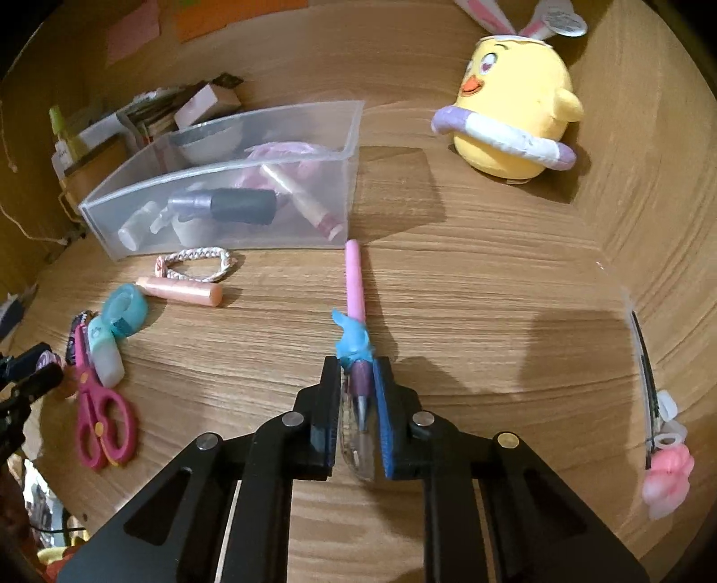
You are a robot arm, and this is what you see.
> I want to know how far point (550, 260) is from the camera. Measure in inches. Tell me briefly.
From where the picture was taken, point (550, 260) is about 7.1 in away.
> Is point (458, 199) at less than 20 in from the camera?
Yes.
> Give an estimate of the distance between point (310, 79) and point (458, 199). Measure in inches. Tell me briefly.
The segment joining point (310, 79) and point (458, 199) has a length of 10.5 in.
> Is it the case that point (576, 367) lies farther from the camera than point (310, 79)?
No.
